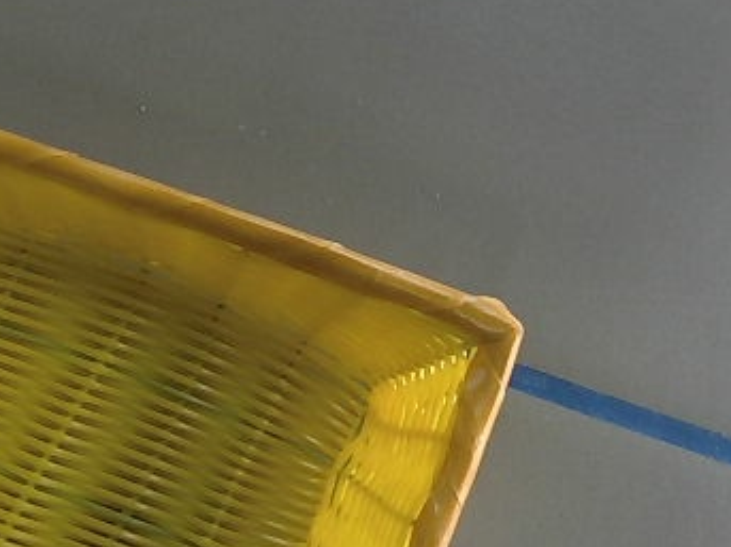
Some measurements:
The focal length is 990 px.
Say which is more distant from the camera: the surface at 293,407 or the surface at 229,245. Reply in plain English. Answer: The surface at 293,407 is more distant.
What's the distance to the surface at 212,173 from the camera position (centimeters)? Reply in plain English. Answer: 38 cm from the camera.
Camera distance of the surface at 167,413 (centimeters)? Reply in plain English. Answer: Close to 37 cm.
